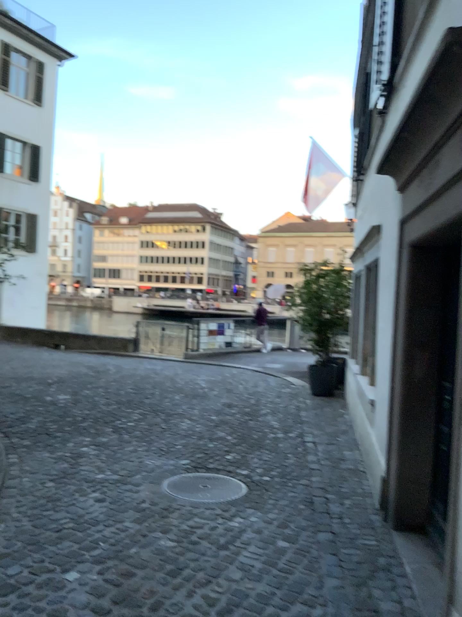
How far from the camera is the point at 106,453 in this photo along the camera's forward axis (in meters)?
4.82

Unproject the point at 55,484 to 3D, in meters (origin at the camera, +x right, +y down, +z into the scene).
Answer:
(-1.35, 1.41, 3.99)

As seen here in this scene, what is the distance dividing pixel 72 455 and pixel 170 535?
1.73 metres

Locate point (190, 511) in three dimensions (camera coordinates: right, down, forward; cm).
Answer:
(-29, 149, 370)

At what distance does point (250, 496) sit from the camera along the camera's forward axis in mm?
4070

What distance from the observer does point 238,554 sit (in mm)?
3090

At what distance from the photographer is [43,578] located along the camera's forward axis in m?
2.66

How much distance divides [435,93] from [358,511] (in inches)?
116

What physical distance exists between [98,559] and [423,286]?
2664 mm

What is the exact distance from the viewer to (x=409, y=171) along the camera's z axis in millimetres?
3277

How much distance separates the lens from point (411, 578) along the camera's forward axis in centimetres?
294

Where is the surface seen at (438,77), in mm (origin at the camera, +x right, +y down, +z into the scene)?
(902, -973, 2242)

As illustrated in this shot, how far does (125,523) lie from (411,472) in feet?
6.39

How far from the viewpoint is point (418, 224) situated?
3094mm

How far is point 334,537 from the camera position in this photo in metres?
3.43

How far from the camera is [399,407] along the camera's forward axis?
3.57 m
